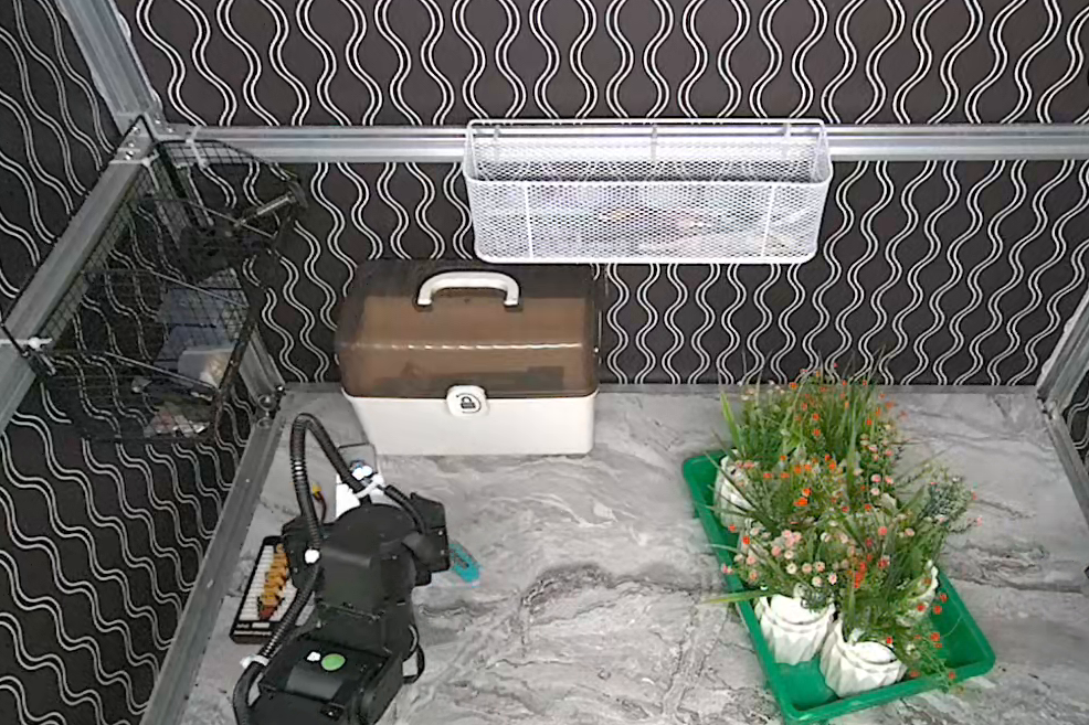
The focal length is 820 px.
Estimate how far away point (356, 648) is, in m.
0.62
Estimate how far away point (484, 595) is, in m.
1.00
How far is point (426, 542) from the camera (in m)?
0.61
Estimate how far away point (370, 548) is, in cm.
58.7
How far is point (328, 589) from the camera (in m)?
0.60
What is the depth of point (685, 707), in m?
0.92
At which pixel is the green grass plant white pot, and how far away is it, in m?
(764, 435), 1.005 m
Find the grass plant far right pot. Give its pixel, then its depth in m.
(881, 627), 0.882 m
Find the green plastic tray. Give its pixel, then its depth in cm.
(958, 637), 90.4 cm
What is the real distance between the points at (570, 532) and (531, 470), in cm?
11.7
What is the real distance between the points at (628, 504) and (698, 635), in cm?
20.9
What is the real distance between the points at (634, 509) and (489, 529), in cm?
19.2
